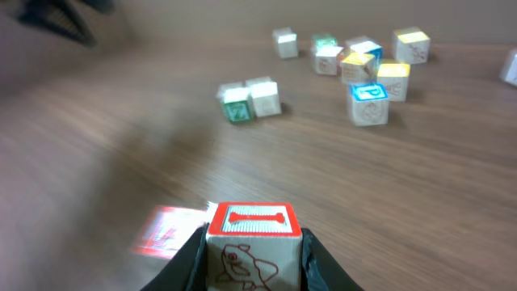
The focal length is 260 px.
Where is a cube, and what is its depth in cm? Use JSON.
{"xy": [254, 234], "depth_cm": 8.2}
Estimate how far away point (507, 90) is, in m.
0.26
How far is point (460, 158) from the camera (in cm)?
21.1
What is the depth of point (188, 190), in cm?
25.1
